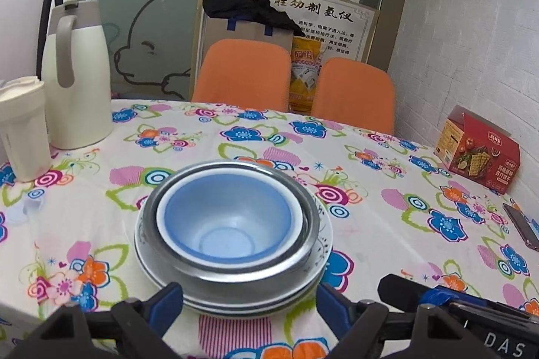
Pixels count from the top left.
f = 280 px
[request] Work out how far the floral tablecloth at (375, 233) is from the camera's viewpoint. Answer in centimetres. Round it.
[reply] Roughly 33 centimetres.
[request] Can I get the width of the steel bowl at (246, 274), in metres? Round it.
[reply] Roughly 0.14 metres.
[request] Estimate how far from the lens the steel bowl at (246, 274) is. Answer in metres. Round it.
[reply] Roughly 0.18 metres.
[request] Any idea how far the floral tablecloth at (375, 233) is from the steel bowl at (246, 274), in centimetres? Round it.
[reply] Roughly 22 centimetres.
